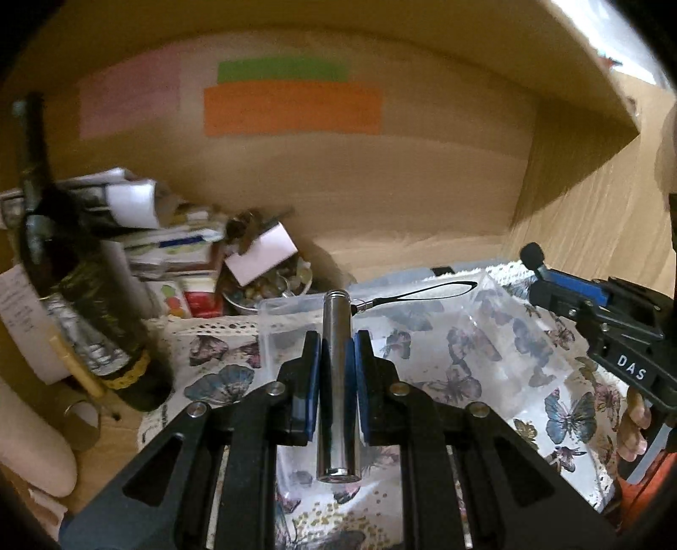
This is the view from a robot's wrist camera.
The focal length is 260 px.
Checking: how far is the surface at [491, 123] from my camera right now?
roughly 12.0 in
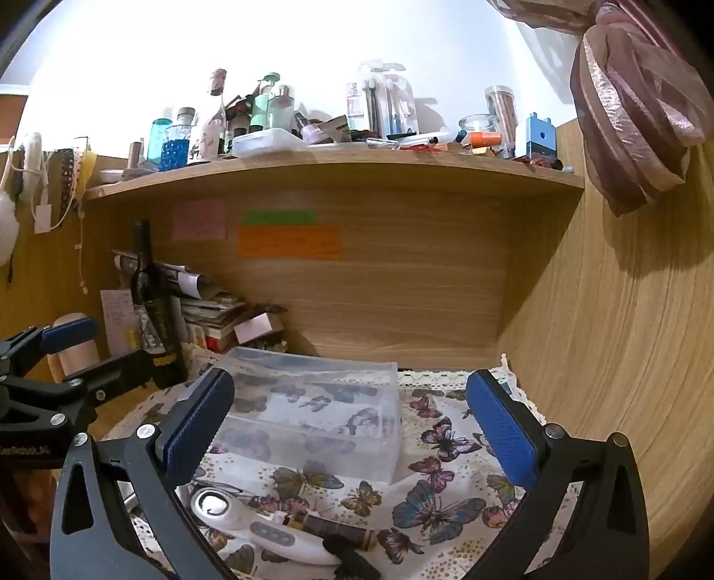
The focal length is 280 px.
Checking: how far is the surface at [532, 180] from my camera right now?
roughly 9.6 in
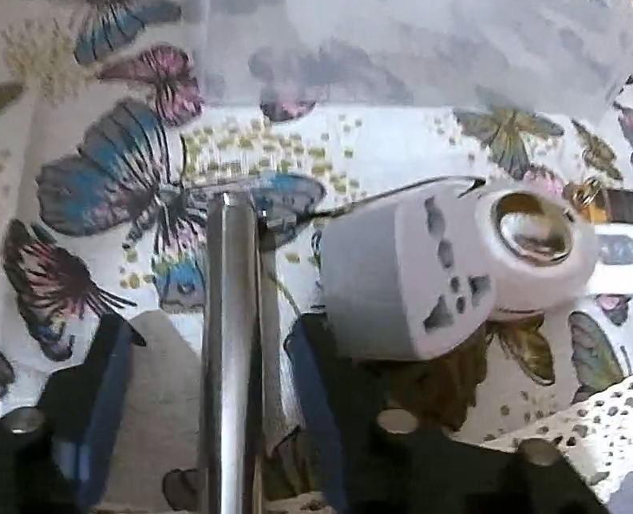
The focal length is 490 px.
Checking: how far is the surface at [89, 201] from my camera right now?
roughly 5.7 in
